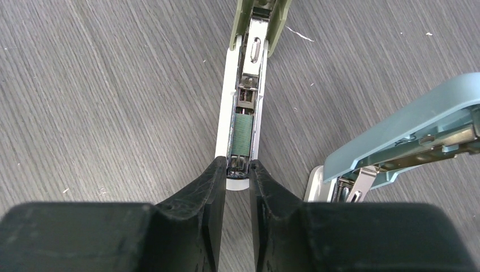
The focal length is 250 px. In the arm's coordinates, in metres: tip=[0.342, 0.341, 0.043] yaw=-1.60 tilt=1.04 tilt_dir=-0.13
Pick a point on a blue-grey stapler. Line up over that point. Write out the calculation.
Blue-grey stapler: at (429, 132)
Spot straight below the gripper: (234, 164)
Gap right in the picture ≈ 0.073 m
Gap up in the picture ≈ 0.012 m
Picture right, in the arm's axes = (cos(yaw), sin(yaw)) = (cos(-1.60), sin(-1.60)) = (-0.029, -1.000)
Picture up, in the arm's axes = (-sin(yaw), cos(yaw)) = (1.000, -0.029)
Move = gap right · picture right + gap up · picture up = 0.073 · (-0.029, -1.000) + 0.012 · (1.000, -0.029) = (0.010, -0.073) m
Target = tip + move = (0.342, 0.341) + (0.010, -0.073) = (0.352, 0.268) m
Distance to move = √(0.010² + (-0.073)²) = 0.074 m
Lined up to begin with (within 0.02 m)? 0.074 ≥ 0.02, so no
